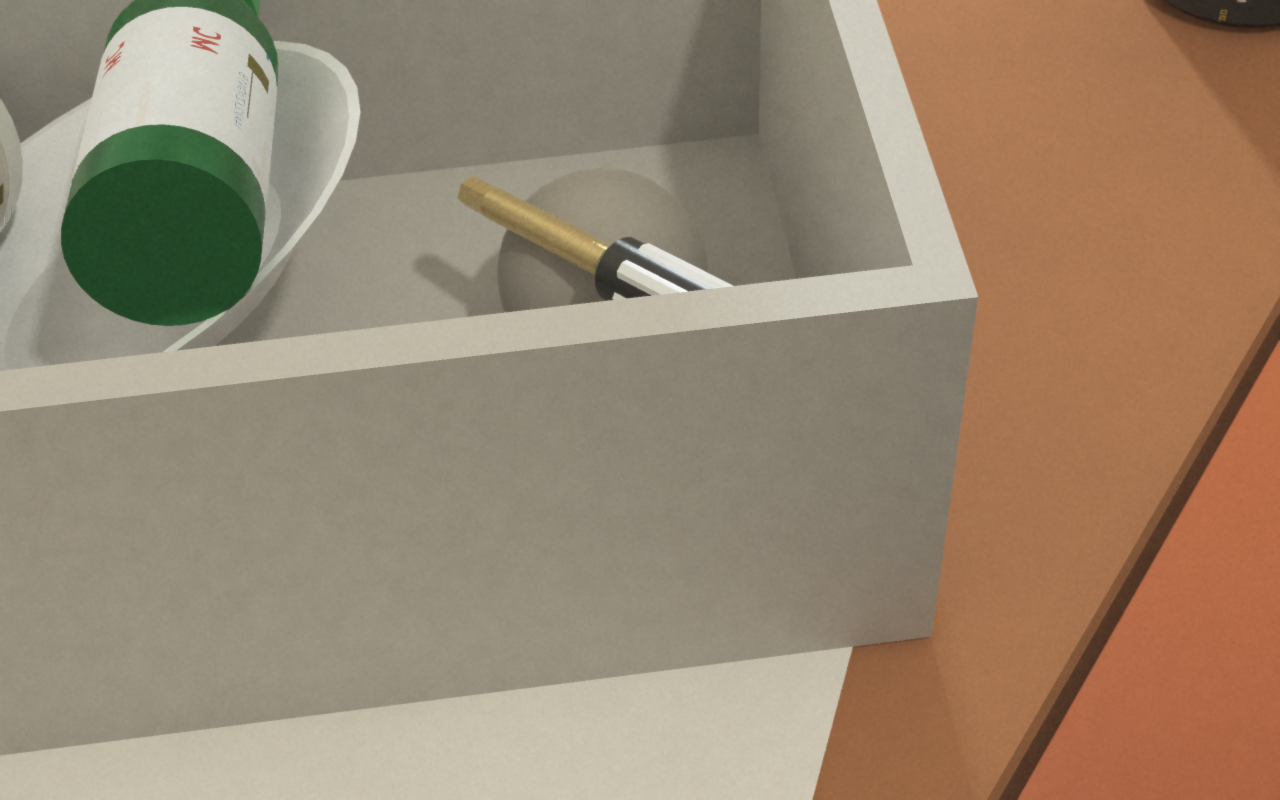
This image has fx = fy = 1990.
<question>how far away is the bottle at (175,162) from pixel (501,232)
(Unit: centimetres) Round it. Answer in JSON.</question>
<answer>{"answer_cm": 18}</answer>
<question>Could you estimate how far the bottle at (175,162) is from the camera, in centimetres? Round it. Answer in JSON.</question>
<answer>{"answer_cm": 42}</answer>
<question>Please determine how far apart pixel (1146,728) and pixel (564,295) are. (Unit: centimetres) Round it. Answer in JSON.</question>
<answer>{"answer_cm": 92}</answer>
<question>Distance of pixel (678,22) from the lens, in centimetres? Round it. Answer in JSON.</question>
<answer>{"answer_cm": 58}</answer>
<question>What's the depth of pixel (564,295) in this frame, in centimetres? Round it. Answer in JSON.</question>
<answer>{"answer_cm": 51}</answer>
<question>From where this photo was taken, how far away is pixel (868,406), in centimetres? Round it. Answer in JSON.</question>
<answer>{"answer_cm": 42}</answer>
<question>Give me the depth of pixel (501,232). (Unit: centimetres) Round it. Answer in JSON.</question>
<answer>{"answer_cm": 59}</answer>
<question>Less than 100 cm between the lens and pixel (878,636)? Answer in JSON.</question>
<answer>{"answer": true}</answer>
